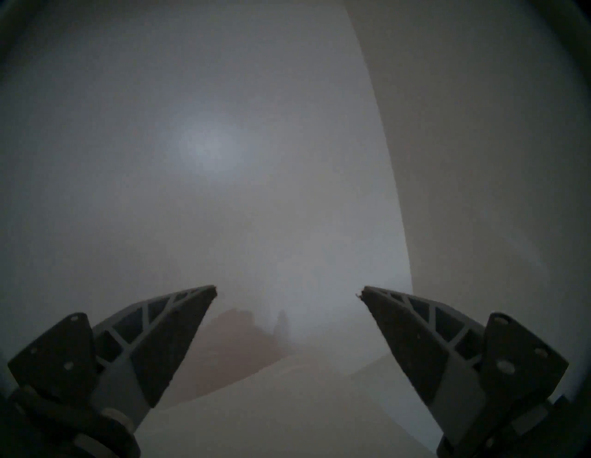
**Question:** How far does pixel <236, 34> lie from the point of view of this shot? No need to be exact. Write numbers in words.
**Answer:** thirty-seven centimetres

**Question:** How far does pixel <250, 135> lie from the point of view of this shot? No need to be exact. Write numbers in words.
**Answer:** thirty-nine centimetres

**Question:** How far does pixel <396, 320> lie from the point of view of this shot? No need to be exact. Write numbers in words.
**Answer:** eight centimetres

